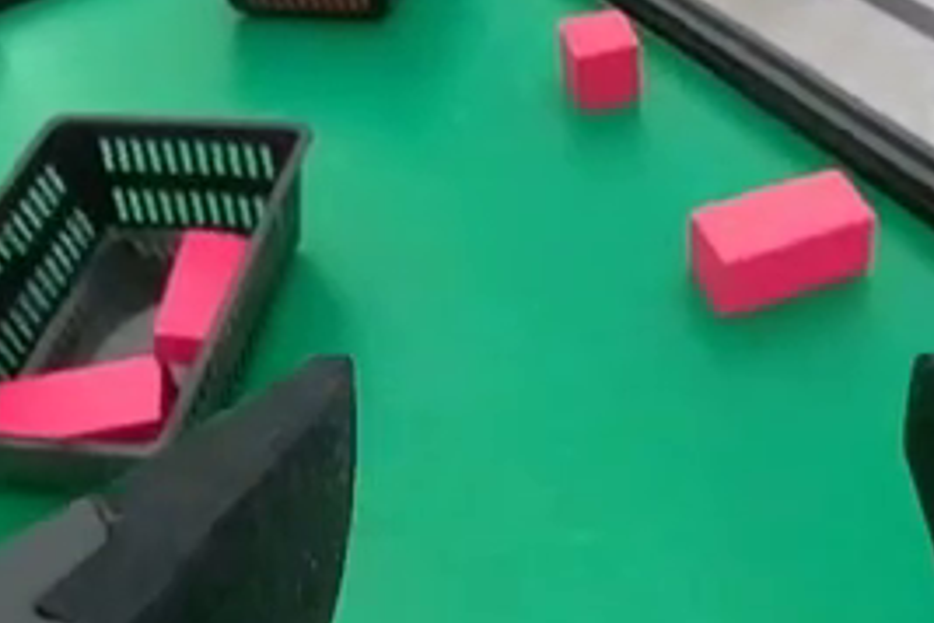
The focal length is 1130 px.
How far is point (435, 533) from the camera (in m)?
0.359
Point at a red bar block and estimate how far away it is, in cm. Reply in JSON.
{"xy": [599, 43], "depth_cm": 49.9}
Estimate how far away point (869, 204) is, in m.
0.411
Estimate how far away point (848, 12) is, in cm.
202.2
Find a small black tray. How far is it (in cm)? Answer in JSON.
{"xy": [54, 274], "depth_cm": 43.8}
